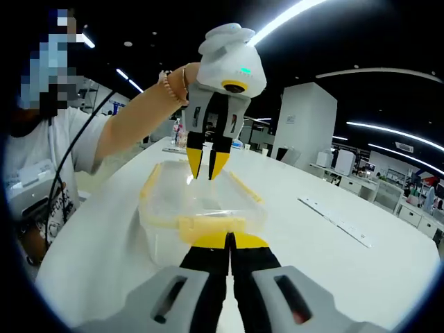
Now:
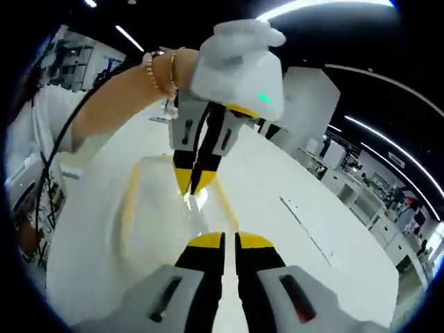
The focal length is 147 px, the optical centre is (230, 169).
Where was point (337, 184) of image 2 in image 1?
[354, 188]
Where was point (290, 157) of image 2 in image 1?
[303, 171]
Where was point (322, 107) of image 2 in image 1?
[323, 119]
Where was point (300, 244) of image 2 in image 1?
[328, 231]
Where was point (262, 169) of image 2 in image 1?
[276, 180]
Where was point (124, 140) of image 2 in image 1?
[141, 163]
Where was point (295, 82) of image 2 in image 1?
[292, 102]
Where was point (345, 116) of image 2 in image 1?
[347, 123]
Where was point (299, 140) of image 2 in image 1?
[308, 157]
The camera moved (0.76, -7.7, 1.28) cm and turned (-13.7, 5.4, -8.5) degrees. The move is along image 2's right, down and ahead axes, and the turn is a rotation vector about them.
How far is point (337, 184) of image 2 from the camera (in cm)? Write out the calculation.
Match in image 1: (354, 188)
Lens distortion: too large to triangulate
Depth by eye ≈ 184.5 cm
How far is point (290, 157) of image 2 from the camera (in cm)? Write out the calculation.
Match in image 1: (303, 171)
Lens distortion: too large to triangulate
Depth by eye ≈ 114.8 cm
